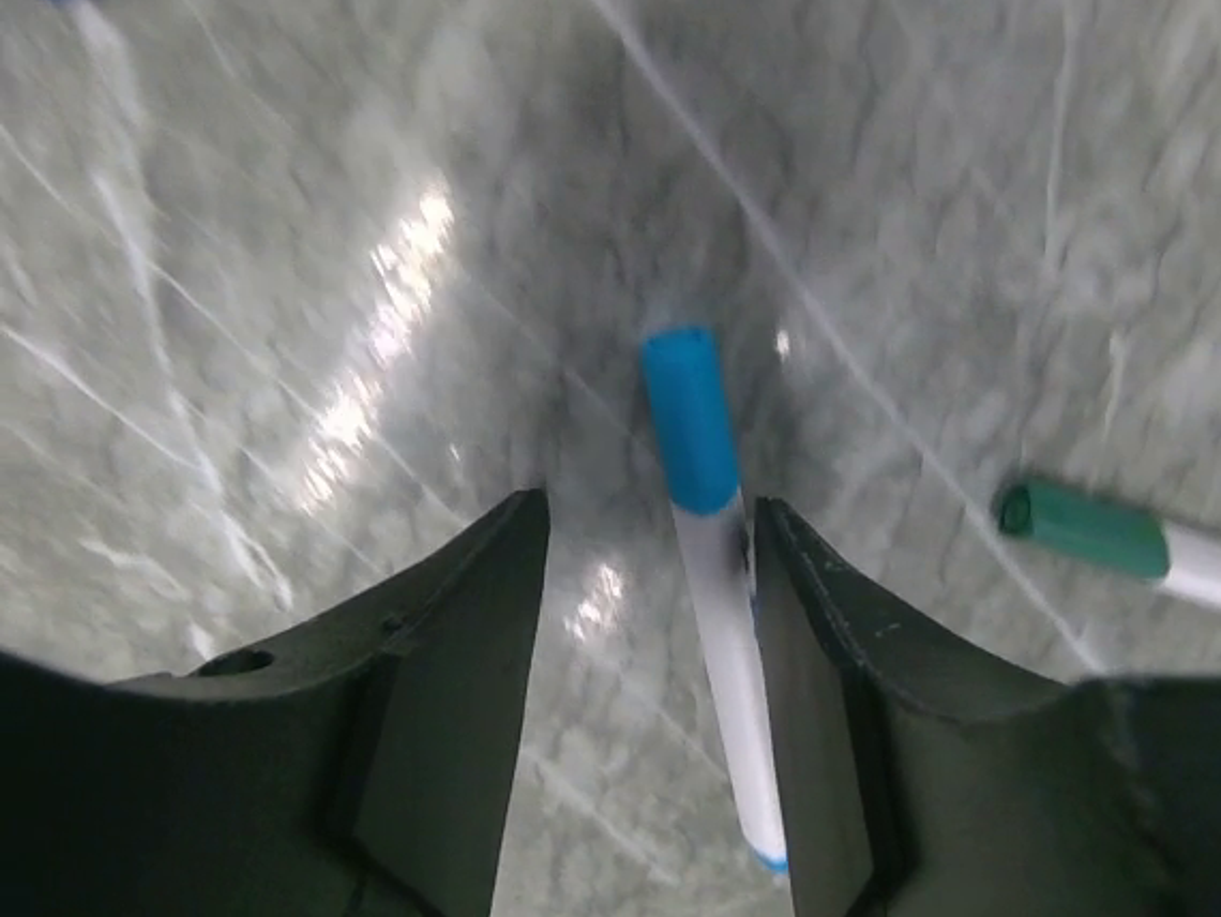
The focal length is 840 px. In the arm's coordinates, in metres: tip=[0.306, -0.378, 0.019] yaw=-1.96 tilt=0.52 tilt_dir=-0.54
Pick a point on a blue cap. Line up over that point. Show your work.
Blue cap: pixel (690, 418)
Where the gripper would land: (648, 497)
Error right in the image ≈ 0.007 m
Error up in the image ≈ 0.019 m
Image right, in the arm's axes = (cos(yaw), sin(yaw)) = (cos(-1.96), sin(-1.96)) = (-0.379, -0.925)
Image up, in the arm's axes = (-sin(yaw), cos(yaw)) = (0.925, -0.379)
Move = error right · image right + error up · image up = 0.007 · (-0.379, -0.925) + 0.019 · (0.925, -0.379) = (0.015, -0.014) m
Goal = tip + move = (0.306, -0.378) + (0.015, -0.014) = (0.321, -0.392) m
Distance to move = √(0.015² + (-0.014)²) = 0.021 m
Already lined up (within 0.02 m)? 0.021 ≥ 0.02, so no
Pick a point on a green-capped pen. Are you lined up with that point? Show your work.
Green-capped pen: pixel (1082, 528)
Where the gripper would land: (648, 497)
Error right in the image ≈ 0.080 m
Error up in the image ≈ -0.004 m
Image right, in the arm's axes = (cos(yaw), sin(yaw)) = (cos(-1.96), sin(-1.96)) = (-0.379, -0.925)
Image up, in the arm's axes = (-sin(yaw), cos(yaw)) = (0.925, -0.379)
Move = error right · image right + error up · image up = 0.080 · (-0.379, -0.925) + (-0.004) · (0.925, -0.379) = (-0.034, -0.072) m
Goal = tip + move = (0.306, -0.378) + (-0.034, -0.072) = (0.272, -0.450) m
Distance to move = √((-0.034)² + (-0.072)²) = 0.080 m
Lined up (within 0.02 m)? 0.080 ≥ 0.02, so no
